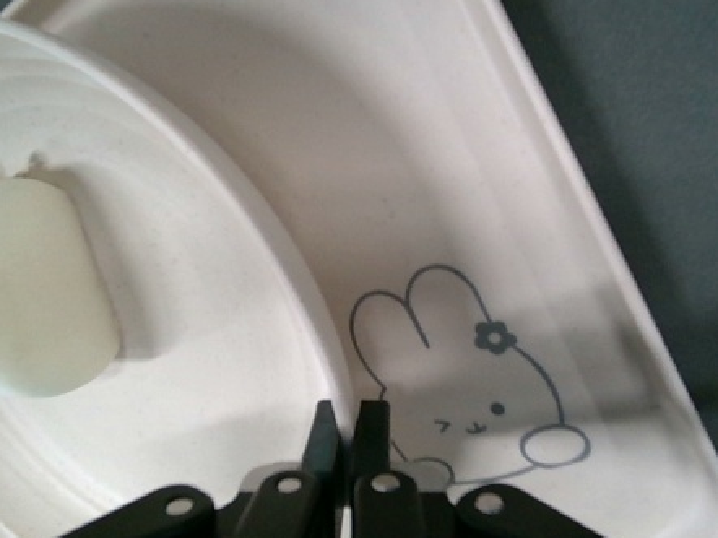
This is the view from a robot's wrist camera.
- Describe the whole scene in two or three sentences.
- A pale tray with a line drawing of a winking bunny sits on a dark surface, and a round white dish rests on it at the left. A smooth, cream-coloured object with rounded edges lies in the dish. The black jaws of a gripper reach in from the bottom of the view.
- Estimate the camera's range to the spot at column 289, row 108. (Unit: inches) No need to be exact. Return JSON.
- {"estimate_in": 6}
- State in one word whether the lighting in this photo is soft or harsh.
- Soft
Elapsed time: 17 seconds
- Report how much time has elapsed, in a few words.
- 17 seconds
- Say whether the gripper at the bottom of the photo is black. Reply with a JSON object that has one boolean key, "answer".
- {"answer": true}
